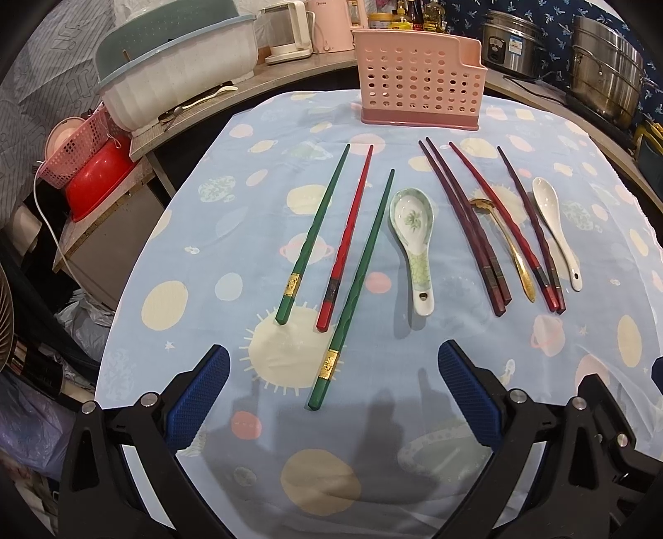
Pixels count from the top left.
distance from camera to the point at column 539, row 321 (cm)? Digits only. 14.5
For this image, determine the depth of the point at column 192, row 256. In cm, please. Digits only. 23.0
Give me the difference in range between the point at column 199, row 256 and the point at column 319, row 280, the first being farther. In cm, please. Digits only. 3.2
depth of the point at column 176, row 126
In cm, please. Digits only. 35.5
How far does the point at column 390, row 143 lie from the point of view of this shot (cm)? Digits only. 29.4
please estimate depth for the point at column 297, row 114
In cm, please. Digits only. 37.1
